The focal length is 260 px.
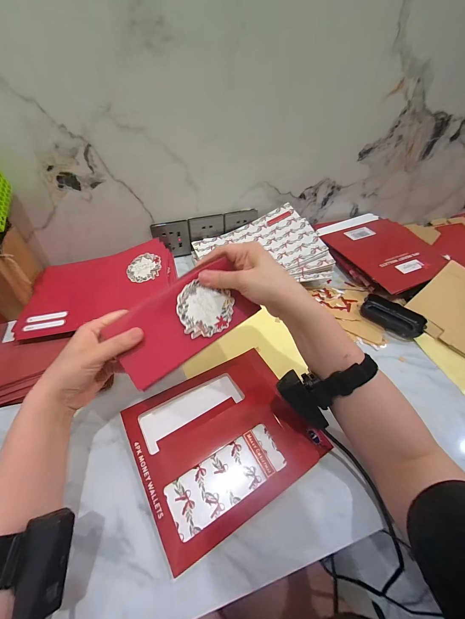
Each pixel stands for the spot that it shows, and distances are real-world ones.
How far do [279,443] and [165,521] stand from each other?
0.524ft

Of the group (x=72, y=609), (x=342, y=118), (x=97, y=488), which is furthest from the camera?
(x=342, y=118)

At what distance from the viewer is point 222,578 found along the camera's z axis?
0.271 m

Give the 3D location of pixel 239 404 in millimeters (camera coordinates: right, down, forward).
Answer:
(11, 143, 385)

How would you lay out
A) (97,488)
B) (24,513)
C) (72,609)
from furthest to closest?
(97,488), (72,609), (24,513)

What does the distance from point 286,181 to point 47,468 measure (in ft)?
2.147

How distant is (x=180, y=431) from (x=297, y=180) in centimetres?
58.4

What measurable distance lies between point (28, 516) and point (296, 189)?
27.85 inches

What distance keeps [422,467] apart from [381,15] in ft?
2.228

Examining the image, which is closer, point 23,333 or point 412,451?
point 412,451

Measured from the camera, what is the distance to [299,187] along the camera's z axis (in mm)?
622

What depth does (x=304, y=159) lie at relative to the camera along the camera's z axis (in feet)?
1.896

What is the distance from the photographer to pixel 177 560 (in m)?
0.272

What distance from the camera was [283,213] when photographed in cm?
61.7

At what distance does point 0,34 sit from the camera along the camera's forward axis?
0.338 m

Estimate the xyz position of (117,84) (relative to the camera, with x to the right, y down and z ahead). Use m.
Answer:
(-0.180, -0.353, 0.402)

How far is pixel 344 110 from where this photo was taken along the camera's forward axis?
1.737 feet

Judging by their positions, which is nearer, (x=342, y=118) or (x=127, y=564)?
(x=127, y=564)

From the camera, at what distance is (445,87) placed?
1.784 feet

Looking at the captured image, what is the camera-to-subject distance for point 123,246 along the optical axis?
0.584m

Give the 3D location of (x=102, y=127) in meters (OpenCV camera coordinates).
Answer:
(-0.221, -0.310, 0.436)

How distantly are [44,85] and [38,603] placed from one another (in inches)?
23.86
